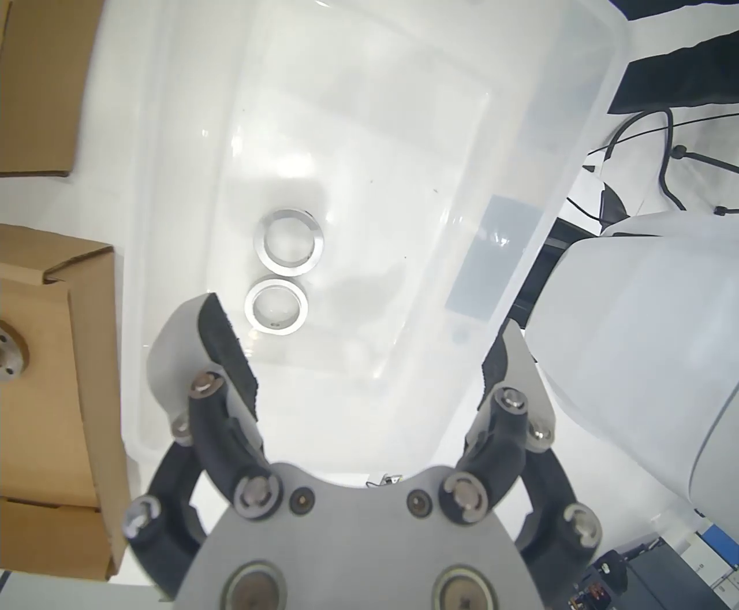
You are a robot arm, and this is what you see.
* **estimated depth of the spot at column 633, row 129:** 1.009 metres
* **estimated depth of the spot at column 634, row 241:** 0.226 metres
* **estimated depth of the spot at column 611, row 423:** 0.213 metres
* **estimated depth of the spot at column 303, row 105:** 0.181 metres
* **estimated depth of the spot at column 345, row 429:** 0.299 metres
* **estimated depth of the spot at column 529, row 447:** 0.077 metres
